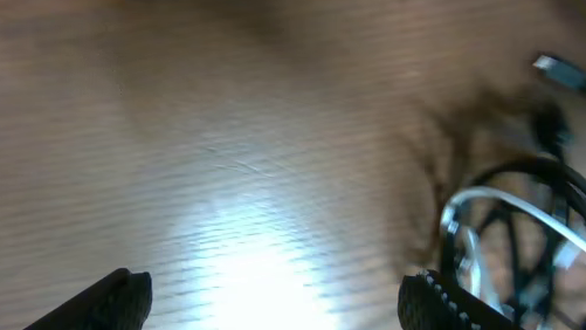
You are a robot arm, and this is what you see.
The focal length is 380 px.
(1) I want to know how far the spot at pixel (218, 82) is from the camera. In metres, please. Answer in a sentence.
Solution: The depth of the spot at pixel (218, 82) is 0.174 metres.
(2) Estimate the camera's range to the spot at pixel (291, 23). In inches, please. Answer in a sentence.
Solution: The spot at pixel (291, 23) is at a depth of 6.9 inches.
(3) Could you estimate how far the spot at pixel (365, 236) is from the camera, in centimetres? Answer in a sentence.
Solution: The estimated depth of the spot at pixel (365, 236) from the camera is 20.9 centimetres.
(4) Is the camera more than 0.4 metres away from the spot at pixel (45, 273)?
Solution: No.
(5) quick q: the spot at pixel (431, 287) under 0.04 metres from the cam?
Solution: No.
